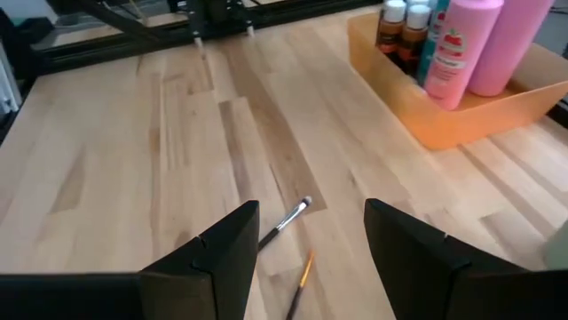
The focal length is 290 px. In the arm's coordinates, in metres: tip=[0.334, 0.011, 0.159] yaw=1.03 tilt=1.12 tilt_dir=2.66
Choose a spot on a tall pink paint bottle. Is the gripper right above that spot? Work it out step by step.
Tall pink paint bottle: at (506, 40)
Where the gripper would land: below the image
Error right in the image: about 0.241 m
Error up in the image: about 0.280 m
Image right, in the arm's axes = (cos(yaw), sin(yaw)) = (cos(1.03), sin(1.03)) = (0.515, 0.857)
Image up, in the arm's axes = (-sin(yaw), cos(yaw)) = (-0.857, 0.515)
Move = error right * image right + error up * image up = 0.241 * (0.515, 0.857) + 0.280 * (-0.857, 0.515) = (-0.116, 0.351) m
Goal = tip + move = (0.334, 0.011) + (-0.116, 0.351) = (0.218, 0.362) m
Length of the move = sqrt((-0.116)^2 + 0.351^2) = 0.370 m
Lined up (within 0.02 m)? 0.370 >= 0.02, so no
